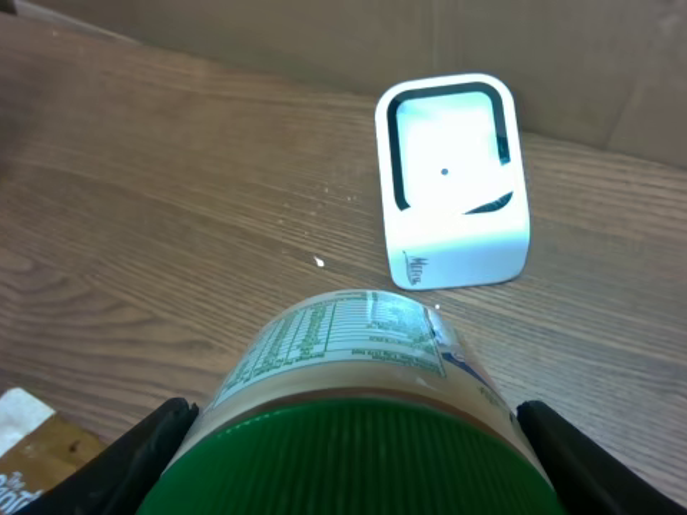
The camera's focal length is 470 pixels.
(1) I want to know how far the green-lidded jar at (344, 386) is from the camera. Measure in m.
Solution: 0.068
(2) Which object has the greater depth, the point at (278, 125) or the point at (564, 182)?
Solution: point at (278, 125)
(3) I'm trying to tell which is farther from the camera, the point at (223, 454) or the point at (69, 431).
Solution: point at (69, 431)
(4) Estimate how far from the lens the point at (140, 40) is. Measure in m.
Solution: 0.518
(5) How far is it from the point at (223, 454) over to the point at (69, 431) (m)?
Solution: 0.325
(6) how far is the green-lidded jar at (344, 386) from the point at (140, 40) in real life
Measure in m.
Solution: 0.563
